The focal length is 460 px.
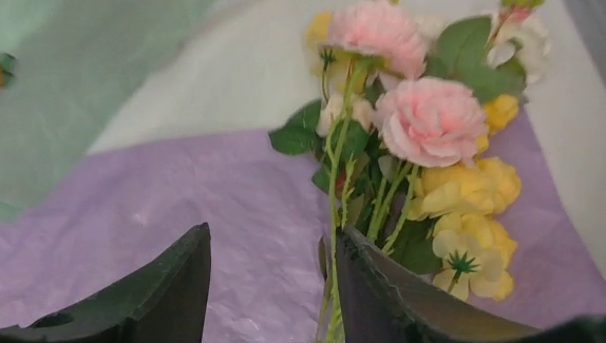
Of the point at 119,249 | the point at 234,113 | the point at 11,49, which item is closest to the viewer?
the point at 11,49

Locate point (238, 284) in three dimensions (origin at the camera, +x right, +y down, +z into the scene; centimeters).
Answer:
(-4.9, 8.5, 34.0)

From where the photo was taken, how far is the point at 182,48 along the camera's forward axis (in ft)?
1.39

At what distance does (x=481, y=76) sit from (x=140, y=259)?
0.29m

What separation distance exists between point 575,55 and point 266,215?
1.044ft

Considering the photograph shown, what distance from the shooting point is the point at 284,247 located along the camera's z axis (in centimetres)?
35.2

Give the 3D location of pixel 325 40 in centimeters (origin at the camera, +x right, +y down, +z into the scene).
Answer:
(1.6, -9.3, 32.8)

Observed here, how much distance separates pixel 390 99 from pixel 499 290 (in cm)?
15.1

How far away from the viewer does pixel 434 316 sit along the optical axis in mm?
76

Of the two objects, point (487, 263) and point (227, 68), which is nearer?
point (487, 263)

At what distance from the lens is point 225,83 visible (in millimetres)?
410

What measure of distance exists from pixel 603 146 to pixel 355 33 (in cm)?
24.3

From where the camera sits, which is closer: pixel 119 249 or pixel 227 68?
pixel 119 249

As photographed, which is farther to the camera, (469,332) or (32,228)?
(32,228)

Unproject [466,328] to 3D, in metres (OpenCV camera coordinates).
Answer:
(0.024, 0.023, 0.068)

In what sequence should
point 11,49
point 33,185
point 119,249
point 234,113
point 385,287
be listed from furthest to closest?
point 234,113 → point 119,249 → point 33,185 → point 11,49 → point 385,287

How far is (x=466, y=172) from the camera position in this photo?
31.1 cm

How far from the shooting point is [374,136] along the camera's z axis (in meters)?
0.35

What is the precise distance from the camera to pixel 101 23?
26.3 cm

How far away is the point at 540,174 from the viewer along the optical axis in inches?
14.84

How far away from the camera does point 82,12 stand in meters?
0.25

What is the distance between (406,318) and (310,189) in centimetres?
29.6

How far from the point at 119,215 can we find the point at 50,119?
4.28 inches
